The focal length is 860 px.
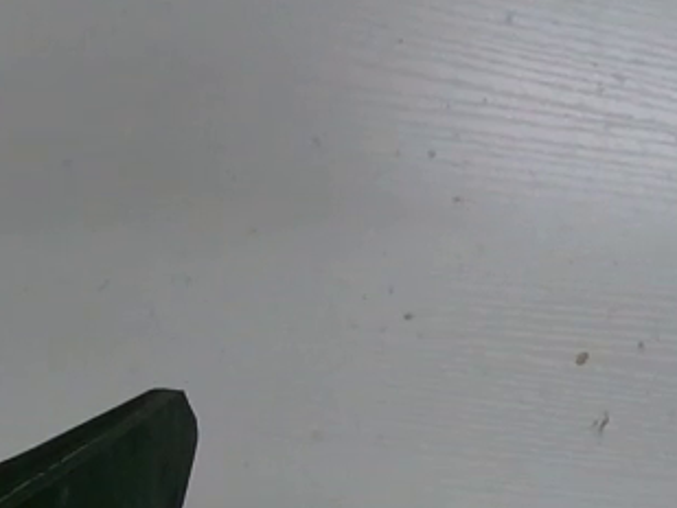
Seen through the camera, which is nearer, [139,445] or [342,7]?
[139,445]

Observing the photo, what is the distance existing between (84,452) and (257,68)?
0.23 meters

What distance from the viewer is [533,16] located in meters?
0.33

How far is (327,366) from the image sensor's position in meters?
0.32

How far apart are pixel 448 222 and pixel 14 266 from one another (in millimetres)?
157

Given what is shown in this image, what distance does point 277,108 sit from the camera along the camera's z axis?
0.33 m

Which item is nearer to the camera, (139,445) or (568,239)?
(139,445)

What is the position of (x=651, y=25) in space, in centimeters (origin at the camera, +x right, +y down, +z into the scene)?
(12.5, -9.2, 33.4)

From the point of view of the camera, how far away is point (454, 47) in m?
0.33

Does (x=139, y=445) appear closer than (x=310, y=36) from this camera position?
Yes

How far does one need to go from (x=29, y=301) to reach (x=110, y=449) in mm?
218

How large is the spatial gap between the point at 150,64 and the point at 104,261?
0.242 ft

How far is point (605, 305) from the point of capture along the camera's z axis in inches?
12.84

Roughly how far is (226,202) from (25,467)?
8.70 inches

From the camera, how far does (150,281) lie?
1.071ft

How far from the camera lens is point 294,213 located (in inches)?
12.91

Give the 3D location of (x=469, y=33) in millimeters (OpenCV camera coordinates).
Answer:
(51, -85, 333)

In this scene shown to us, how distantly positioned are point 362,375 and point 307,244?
0.05m

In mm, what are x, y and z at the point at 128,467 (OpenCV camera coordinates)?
(-30, 31, 129)

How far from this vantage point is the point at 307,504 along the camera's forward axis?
32.1 cm

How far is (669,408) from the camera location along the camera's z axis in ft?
1.06
